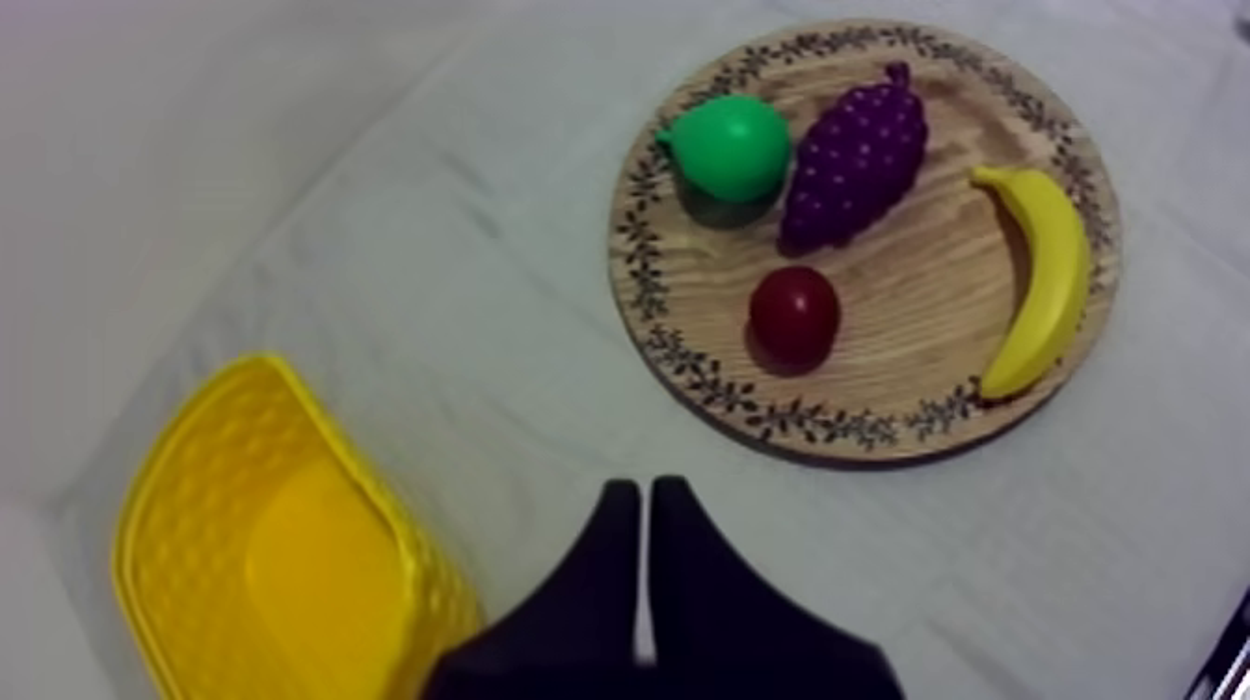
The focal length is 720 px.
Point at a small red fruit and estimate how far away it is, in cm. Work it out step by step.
Position in the image: (795, 315)
Edges: (748, 321), (839, 321)
Size in pixels = 839 − 748 = 91 px
Real size ≈ 4.9 cm
Depth = focal length × real size ÷ size in pixels = 720 × 4.9 ÷ 91 = 38.8 cm
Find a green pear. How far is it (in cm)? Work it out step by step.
Position in the image: (730, 149)
Edges: (702, 103), (766, 195)
Size in pixels = √((766 − 702)² + (195 − 103)²) = 112 px
Real size ≈ 6.8 cm
Depth = focal length × real size ÷ size in pixels = 720 × 6.8 ÷ 112 = 43.7 cm
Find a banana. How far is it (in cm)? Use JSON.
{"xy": [1040, 280], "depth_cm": 32.9}
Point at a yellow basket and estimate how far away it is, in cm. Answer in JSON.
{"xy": [279, 559], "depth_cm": 45.0}
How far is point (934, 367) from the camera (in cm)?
36.9
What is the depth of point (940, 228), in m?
0.404
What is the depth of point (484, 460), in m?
0.438
